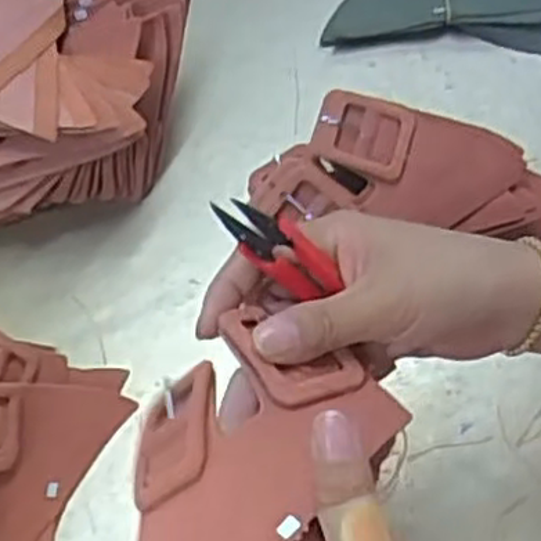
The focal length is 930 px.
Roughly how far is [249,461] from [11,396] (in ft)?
0.720

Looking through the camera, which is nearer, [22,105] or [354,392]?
[354,392]

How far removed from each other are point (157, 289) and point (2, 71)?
6.46 inches

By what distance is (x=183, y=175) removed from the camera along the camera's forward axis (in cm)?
64.1

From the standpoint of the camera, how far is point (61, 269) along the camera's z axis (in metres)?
0.615

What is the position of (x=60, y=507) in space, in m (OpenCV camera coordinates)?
(-0.117, 0.132, 0.539)

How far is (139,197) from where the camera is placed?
63.0 centimetres

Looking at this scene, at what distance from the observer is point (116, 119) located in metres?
0.545

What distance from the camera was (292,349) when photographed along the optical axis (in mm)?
361

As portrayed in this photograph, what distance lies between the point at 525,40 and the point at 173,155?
27.1 cm

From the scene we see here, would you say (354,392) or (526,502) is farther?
(526,502)

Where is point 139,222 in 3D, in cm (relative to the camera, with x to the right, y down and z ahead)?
(-8.8, -3.3, 62.8)

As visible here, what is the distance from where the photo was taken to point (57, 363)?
22.10 inches

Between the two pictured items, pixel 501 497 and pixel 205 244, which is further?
pixel 205 244

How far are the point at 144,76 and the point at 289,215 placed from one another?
0.425ft

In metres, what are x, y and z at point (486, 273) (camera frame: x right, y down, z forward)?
(0.089, 0.001, 0.379)

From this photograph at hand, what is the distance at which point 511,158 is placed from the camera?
578 millimetres

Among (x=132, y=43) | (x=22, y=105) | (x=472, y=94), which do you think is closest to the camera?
(x=22, y=105)

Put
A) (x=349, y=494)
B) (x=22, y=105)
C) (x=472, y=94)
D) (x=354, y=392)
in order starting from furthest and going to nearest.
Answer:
(x=472, y=94), (x=22, y=105), (x=354, y=392), (x=349, y=494)

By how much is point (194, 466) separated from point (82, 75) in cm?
30.8

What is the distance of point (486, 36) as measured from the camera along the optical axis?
672 millimetres

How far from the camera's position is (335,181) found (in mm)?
547

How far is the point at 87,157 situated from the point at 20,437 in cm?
16.4
